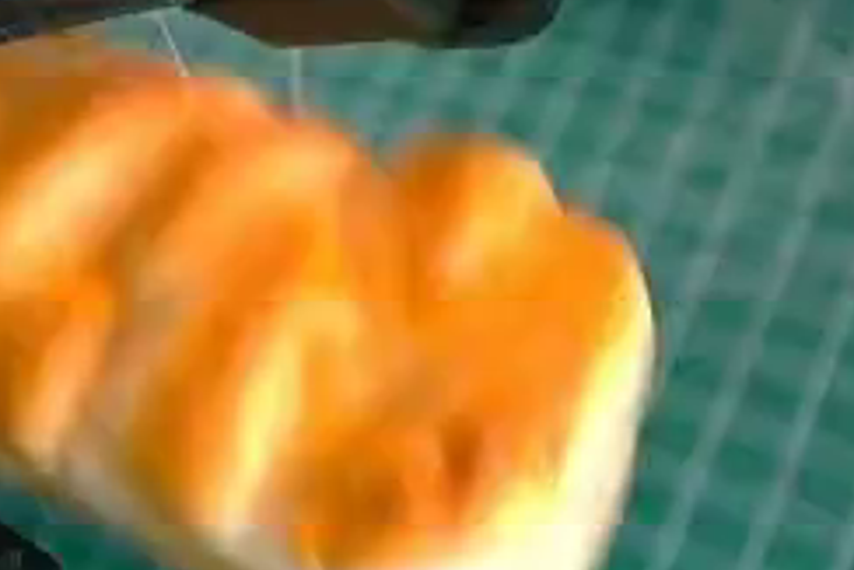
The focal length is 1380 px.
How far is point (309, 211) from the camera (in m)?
0.160
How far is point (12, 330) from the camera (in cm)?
16.2
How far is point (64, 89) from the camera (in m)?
0.174
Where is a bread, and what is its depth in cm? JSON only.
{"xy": [334, 372], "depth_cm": 15.0}
